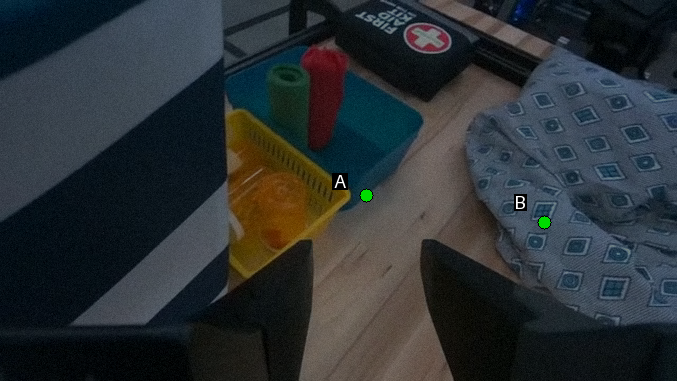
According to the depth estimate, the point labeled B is 306 millimetres from the camera.
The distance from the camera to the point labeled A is 366 millimetres.
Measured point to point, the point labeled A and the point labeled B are 169 millimetres apart.
